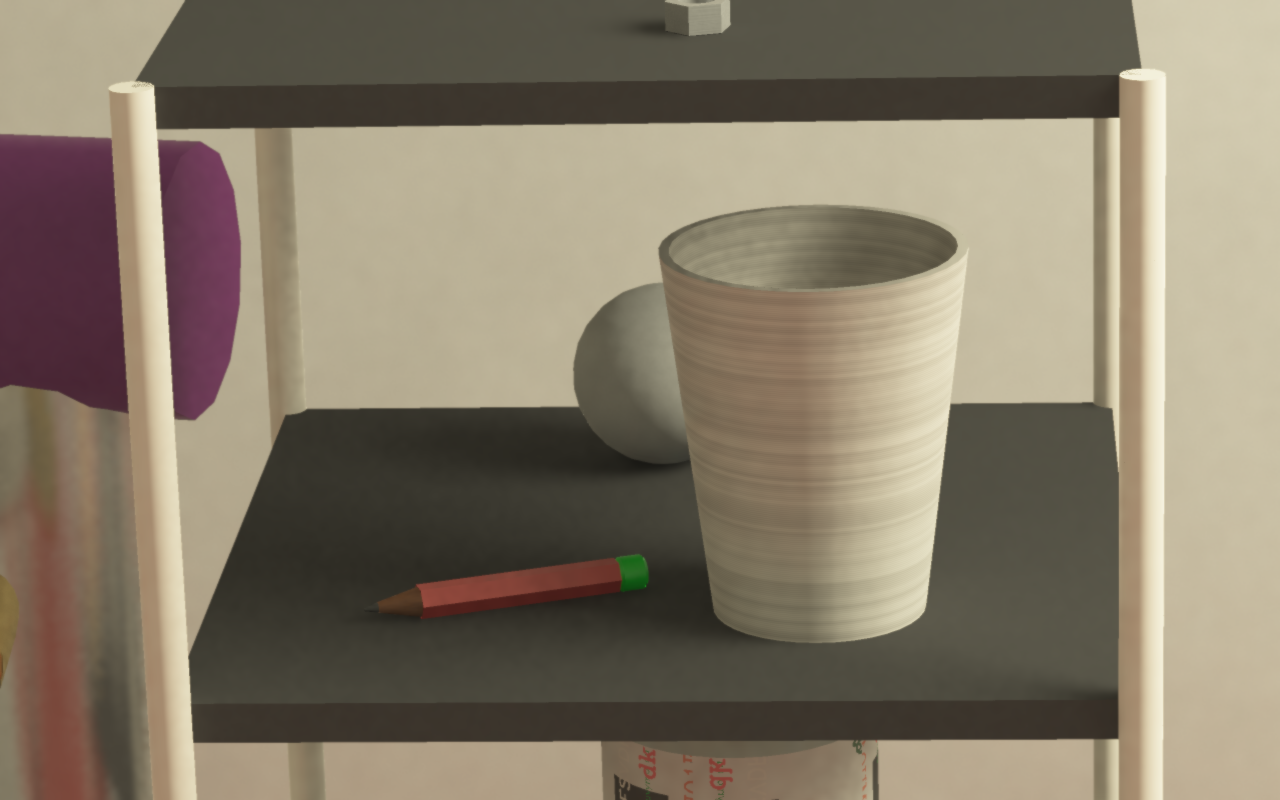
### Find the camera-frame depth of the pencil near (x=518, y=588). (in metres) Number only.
1.46

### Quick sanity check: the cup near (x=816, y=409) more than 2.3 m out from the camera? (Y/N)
N

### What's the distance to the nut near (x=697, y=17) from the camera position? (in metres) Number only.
1.38

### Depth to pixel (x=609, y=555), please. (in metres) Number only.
1.50

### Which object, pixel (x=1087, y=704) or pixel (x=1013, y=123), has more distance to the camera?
pixel (x=1013, y=123)

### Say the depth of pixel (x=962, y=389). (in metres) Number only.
2.12

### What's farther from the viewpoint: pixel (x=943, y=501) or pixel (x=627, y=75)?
pixel (x=943, y=501)

